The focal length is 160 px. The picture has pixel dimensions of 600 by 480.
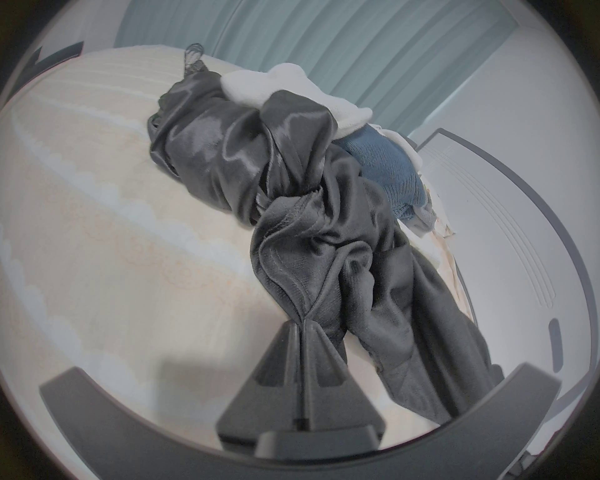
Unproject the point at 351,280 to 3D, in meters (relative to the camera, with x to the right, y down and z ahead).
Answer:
(0.032, 0.025, 0.097)

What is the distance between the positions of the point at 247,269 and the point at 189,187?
0.213ft

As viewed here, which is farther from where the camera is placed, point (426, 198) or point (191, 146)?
point (426, 198)

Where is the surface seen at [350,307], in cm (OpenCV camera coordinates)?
(3.1, 4.2, 9.2)

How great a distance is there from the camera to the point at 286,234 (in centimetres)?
8.9

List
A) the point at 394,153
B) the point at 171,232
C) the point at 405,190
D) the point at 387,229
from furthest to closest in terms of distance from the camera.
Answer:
1. the point at 405,190
2. the point at 394,153
3. the point at 387,229
4. the point at 171,232

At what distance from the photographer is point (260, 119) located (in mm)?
89

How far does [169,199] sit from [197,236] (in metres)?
0.032

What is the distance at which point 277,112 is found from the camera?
0.279ft

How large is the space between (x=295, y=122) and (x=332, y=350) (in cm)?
12.4

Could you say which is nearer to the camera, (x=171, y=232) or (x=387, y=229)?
(x=171, y=232)

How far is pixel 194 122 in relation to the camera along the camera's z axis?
0.083 metres

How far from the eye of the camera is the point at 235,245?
9.4 cm

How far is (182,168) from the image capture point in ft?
0.273

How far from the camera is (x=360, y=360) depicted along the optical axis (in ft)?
0.315

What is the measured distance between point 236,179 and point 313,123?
0.196 ft

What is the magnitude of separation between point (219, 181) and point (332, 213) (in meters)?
0.073

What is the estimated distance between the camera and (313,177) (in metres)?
0.103

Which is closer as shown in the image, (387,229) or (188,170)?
(188,170)

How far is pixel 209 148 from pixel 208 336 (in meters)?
0.101

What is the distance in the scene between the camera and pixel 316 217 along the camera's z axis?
0.095 metres

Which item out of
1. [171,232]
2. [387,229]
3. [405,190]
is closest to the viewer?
[171,232]

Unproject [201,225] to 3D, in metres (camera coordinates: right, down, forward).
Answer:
(-0.059, -0.009, 0.088)
